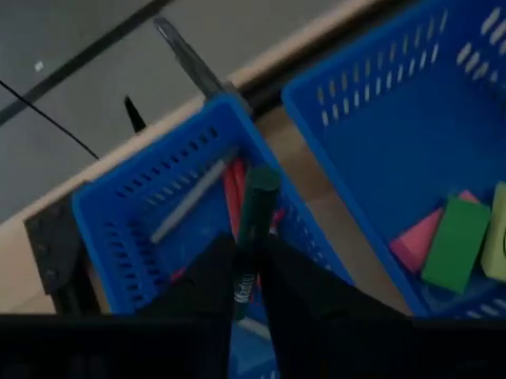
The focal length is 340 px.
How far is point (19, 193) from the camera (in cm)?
139.7
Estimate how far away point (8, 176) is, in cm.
143.3
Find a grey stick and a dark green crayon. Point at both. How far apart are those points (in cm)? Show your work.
Grey stick: at (193, 195), depth ~ 22.5 cm
Dark green crayon: at (253, 227), depth ~ 9.0 cm
Offset across the image ~ 2.8 cm
Depth offset = 22.5 - 9.0 = 13.5 cm
Distance = sqrt(offset across the image**2 + depth offset**2) = sqrt(2.8**2 + 13.5**2) = 13.8 cm
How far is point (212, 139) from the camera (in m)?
0.197
